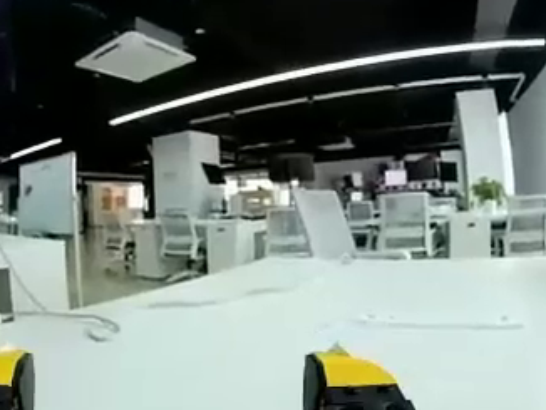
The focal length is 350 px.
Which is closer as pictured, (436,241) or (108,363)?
(108,363)

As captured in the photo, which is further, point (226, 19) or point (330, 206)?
point (226, 19)

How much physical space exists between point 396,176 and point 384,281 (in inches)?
194.29

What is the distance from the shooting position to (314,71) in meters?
4.157

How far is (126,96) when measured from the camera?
4303mm

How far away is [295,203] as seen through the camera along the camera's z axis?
1.478 m

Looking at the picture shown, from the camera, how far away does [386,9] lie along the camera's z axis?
10.156 feet

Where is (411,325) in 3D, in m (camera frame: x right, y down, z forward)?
(0.222, 0.178, 0.492)

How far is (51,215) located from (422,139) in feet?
17.695

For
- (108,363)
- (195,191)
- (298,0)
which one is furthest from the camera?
(195,191)

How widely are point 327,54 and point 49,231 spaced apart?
3.640 meters

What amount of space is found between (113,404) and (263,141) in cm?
505.6

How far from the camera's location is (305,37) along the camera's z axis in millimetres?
3649

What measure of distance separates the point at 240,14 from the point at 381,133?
127.44 inches

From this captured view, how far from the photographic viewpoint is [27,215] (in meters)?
2.358

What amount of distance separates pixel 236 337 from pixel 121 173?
15.689 feet

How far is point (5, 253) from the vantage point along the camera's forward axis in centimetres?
151.3

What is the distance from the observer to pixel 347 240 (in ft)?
5.709

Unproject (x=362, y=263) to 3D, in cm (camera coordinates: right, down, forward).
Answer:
(27.1, 16.9, 101.7)

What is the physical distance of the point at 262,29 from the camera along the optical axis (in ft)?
11.157

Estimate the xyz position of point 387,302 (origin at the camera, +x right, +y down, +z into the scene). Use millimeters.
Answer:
(223, 175, 621)

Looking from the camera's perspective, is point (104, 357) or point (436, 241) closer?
point (104, 357)

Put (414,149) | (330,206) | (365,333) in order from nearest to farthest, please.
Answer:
(365,333)
(330,206)
(414,149)
